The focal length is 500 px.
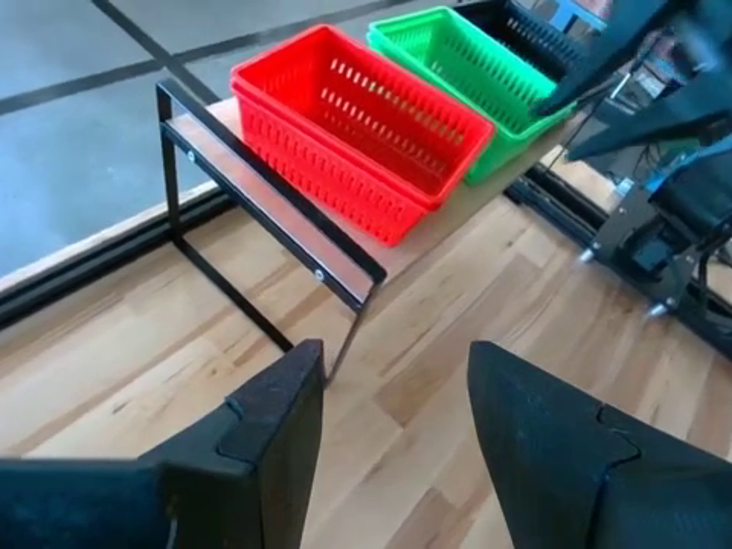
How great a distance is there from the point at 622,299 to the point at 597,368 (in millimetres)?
126

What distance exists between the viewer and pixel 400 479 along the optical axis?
393 millimetres

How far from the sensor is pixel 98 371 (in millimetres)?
374

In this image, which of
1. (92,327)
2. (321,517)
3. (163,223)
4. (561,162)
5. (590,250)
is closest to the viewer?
(321,517)

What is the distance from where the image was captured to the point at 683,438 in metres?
0.504

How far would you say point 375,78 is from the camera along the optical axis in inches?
13.63

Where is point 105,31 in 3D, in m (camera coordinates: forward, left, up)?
(2.036, 1.084, 1.013)

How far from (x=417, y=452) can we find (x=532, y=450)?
35.7 centimetres

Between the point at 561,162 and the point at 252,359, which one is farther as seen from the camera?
the point at 561,162

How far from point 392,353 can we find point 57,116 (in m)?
1.733

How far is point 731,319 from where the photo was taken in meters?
0.609

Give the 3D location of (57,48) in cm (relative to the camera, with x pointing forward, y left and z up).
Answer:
(187.9, 119.0, 87.3)

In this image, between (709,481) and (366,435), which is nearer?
(709,481)

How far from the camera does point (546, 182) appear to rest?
0.689 metres

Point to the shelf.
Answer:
(325,250)

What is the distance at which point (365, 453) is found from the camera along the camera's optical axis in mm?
398

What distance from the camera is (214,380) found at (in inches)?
15.63

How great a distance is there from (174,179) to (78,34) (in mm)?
2057
